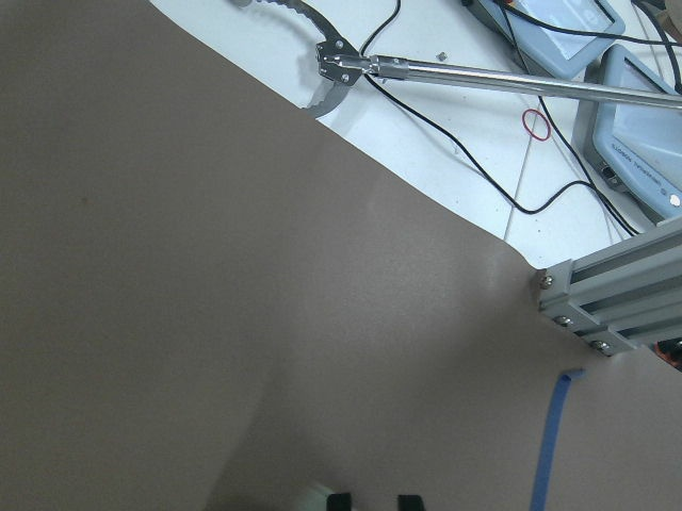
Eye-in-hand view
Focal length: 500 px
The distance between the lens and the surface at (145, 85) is 0.25 metres.
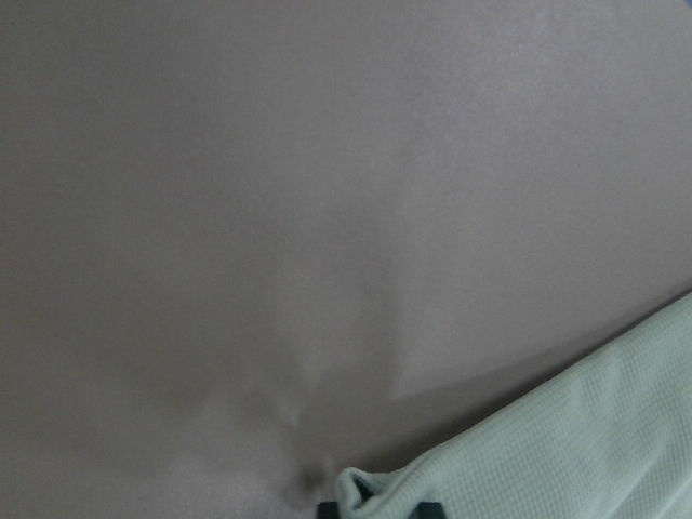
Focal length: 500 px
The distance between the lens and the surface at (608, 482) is 0.19 metres.
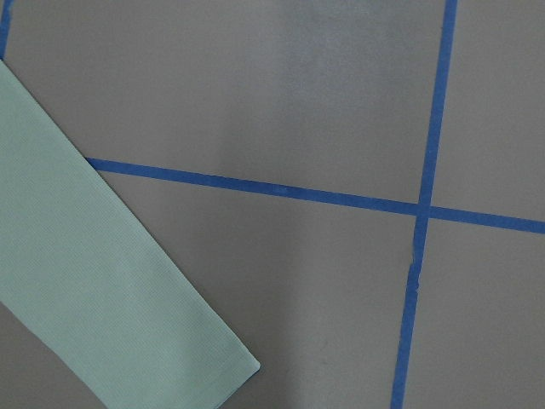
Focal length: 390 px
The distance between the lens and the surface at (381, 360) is 0.33 metres.
